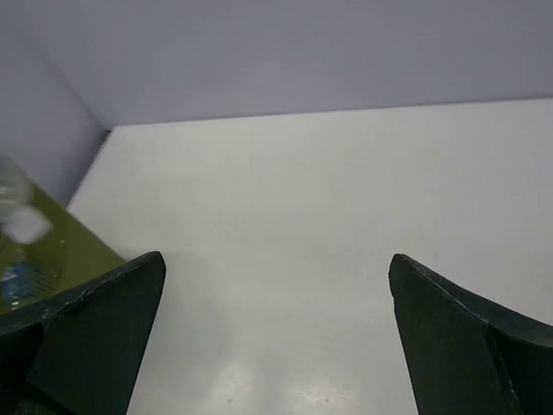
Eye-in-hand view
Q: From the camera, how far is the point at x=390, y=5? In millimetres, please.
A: It's roughly 604 millimetres from the lens.
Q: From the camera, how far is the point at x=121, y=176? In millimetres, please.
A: It's roughly 920 millimetres from the lens.
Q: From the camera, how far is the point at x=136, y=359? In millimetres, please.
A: It's roughly 128 millimetres from the lens.
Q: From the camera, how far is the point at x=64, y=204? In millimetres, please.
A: It's roughly 976 millimetres from the lens.
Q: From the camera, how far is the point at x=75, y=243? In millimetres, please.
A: It's roughly 610 millimetres from the lens.
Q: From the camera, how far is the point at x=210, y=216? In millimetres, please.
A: It's roughly 765 millimetres from the lens.
